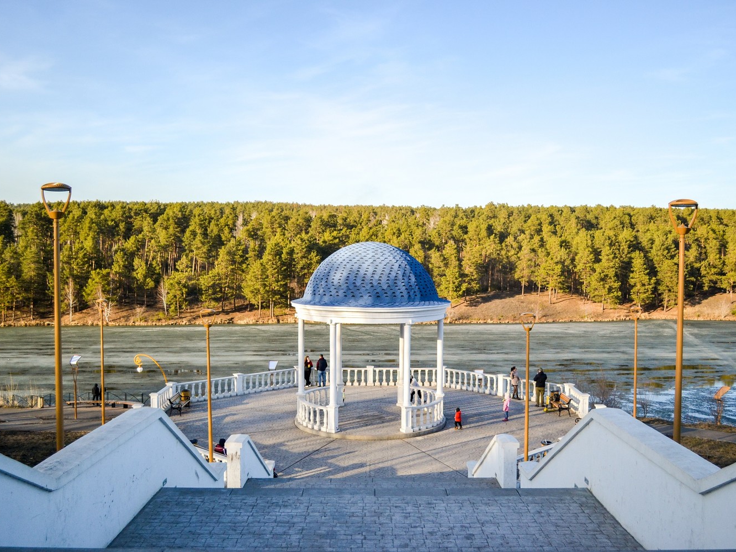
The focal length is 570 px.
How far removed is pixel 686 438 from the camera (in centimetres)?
1819

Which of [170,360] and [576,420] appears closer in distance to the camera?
[576,420]

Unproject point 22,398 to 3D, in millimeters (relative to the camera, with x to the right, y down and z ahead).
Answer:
(-15716, 5591, 26130)

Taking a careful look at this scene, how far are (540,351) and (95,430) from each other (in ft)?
138

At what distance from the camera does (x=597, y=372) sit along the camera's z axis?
35.2 m

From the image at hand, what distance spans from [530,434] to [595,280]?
61383 millimetres

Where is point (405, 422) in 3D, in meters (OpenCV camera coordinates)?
(1.09, 4.23, 16.59)

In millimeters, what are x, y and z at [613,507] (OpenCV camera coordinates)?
(2981, 2811, 6948)

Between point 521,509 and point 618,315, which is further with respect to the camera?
point 618,315

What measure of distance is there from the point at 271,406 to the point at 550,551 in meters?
15.0

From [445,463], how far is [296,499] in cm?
743

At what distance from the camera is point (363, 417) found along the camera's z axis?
18188 millimetres

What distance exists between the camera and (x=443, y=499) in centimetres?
771

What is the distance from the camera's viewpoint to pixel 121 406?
22849 mm

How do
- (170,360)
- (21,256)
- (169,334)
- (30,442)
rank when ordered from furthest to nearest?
(21,256), (169,334), (170,360), (30,442)

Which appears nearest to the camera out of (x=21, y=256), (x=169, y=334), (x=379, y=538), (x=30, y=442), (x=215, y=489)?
(x=379, y=538)

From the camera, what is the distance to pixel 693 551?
391cm

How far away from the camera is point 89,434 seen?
665 centimetres

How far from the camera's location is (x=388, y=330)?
6358cm

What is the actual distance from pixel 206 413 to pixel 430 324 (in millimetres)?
54509

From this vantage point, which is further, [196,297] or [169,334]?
[196,297]

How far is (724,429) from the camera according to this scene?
790 inches

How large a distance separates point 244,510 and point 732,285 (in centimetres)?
8393
